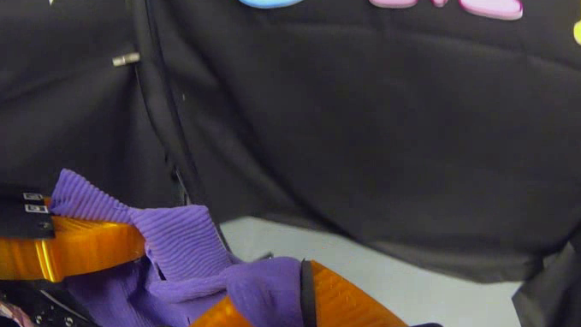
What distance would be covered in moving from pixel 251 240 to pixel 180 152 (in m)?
0.532

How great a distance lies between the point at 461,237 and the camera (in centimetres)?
73.0

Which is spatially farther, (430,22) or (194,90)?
(194,90)

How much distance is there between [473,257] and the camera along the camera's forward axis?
2.359ft

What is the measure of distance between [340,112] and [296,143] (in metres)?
0.196

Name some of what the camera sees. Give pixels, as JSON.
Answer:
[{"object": "purple garment", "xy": [260, 292]}]

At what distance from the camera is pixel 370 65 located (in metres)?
0.593

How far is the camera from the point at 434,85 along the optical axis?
0.549m

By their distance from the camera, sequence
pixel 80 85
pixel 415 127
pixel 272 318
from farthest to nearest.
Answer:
pixel 80 85
pixel 415 127
pixel 272 318

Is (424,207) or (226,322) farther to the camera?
(424,207)

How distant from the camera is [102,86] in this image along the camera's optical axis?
94.6 cm

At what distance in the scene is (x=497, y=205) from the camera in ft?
2.091

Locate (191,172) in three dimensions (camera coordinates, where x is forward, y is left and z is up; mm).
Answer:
(1199, 455, -53)

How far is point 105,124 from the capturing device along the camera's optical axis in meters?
1.016

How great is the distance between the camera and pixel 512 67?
1.432 feet

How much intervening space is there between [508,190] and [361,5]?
2.271 feet

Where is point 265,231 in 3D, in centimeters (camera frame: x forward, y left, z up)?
(114.4, 10.7, -33.4)

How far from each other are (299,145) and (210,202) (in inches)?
26.90
